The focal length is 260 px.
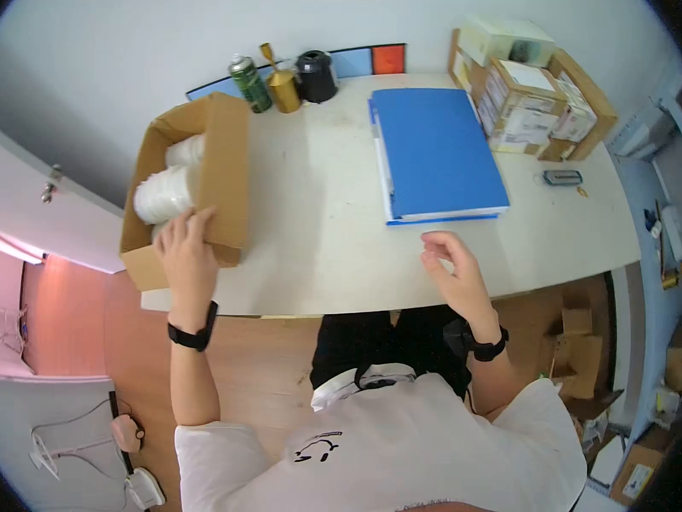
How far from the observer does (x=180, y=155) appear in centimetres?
48.3

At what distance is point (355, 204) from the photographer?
0.49 m

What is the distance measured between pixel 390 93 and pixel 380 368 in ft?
1.98

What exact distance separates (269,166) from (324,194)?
0.16 meters

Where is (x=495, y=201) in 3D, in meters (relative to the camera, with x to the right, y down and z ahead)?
(0.295, -0.099, 0.426)

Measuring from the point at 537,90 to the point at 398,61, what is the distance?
410mm

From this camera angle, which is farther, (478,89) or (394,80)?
(394,80)

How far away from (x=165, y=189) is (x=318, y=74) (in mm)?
440

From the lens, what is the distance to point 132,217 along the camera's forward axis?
0.43 metres

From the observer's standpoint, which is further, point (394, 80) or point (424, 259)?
point (394, 80)

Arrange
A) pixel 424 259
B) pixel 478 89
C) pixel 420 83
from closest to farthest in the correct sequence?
pixel 424 259
pixel 478 89
pixel 420 83

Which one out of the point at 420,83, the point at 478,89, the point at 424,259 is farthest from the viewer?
the point at 420,83

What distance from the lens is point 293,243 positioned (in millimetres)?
494

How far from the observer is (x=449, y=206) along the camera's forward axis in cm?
43.8

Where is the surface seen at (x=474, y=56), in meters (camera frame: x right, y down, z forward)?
(0.292, -0.417, 0.378)

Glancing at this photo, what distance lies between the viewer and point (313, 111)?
57.5 centimetres

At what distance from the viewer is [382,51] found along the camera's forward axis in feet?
1.74

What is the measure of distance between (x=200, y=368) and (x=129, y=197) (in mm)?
392

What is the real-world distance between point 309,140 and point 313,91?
14.6cm

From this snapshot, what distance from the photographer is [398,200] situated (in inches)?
17.72

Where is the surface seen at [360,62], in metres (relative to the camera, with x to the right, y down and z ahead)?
(0.058, -0.501, 0.542)

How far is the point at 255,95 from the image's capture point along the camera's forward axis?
53.4 cm
